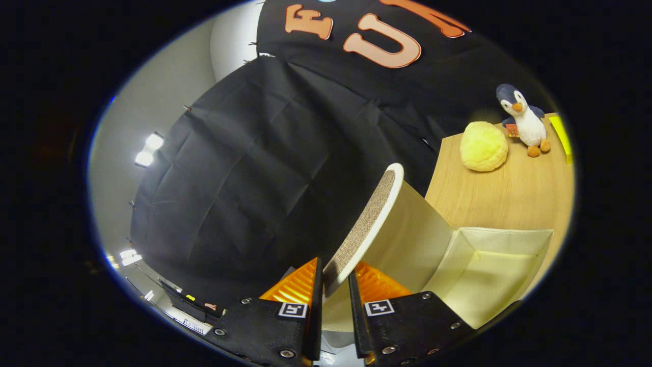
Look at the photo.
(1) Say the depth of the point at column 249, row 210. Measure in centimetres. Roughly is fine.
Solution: 76
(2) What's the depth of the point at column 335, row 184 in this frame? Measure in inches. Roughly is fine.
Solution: 36
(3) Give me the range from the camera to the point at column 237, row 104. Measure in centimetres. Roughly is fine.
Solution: 72
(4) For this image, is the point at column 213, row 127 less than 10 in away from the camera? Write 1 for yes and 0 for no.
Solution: 0
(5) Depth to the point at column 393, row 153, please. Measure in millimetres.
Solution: 895
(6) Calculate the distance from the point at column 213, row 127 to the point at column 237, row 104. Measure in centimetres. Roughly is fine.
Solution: 20
